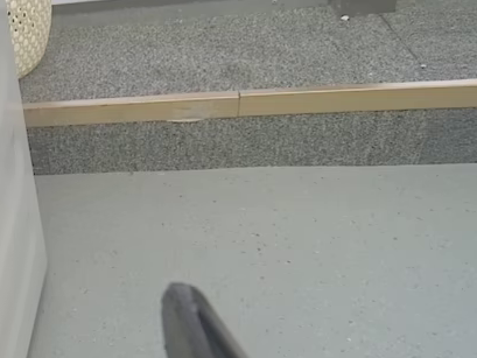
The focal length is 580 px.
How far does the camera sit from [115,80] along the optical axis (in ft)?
2.807

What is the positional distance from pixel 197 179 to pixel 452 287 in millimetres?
343

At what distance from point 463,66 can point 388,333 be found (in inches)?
16.21

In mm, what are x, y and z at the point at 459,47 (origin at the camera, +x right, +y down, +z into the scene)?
(296, -183, 956)

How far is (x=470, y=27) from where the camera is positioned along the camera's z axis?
1004 millimetres

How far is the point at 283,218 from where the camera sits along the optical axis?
2.671 ft

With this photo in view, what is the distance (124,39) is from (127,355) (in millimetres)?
568

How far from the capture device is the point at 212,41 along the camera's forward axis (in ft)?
3.172

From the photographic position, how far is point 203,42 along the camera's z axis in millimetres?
960

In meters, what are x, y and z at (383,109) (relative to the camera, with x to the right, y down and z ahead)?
(0.182, -0.091, 0.872)

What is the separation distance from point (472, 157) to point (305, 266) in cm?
32.7

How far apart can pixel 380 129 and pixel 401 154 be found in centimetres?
5.3

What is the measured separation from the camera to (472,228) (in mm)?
822

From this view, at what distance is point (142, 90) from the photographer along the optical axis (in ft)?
2.751

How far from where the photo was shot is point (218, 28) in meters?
1.004

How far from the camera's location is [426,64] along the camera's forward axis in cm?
91.1

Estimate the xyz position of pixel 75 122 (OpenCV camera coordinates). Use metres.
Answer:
(-0.232, -0.085, 0.818)
